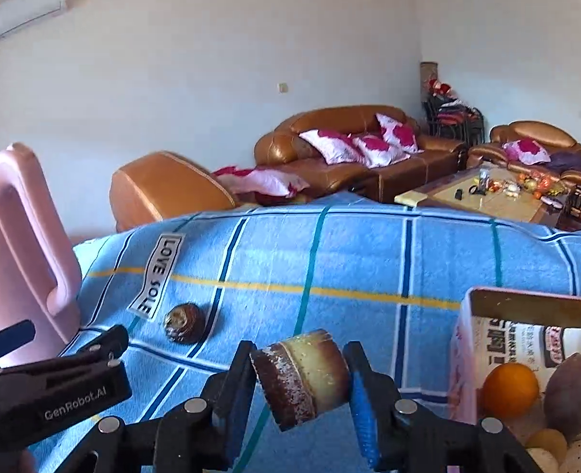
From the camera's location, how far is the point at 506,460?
0.134ft

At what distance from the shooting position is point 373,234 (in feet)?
0.795

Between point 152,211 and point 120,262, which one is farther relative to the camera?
point 152,211

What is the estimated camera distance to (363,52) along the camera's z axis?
2.874 m

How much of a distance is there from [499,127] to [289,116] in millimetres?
2594

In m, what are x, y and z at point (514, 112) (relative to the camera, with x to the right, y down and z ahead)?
(2.855, -1.725, 2.771)

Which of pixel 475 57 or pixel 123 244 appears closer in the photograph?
pixel 123 244

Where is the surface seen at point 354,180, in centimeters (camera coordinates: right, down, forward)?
(41.7, -37.0, 188.3)

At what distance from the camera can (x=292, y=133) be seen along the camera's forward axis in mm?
2343

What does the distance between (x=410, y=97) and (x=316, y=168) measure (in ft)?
8.443

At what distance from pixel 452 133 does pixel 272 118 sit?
2274mm

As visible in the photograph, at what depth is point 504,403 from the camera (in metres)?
0.110

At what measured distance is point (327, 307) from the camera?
22.0 cm

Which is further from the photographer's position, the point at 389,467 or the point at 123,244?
the point at 123,244

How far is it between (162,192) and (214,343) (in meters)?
0.873

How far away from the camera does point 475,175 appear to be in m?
1.621

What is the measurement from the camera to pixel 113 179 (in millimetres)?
1272

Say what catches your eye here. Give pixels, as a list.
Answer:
- fruit tin [559,300]
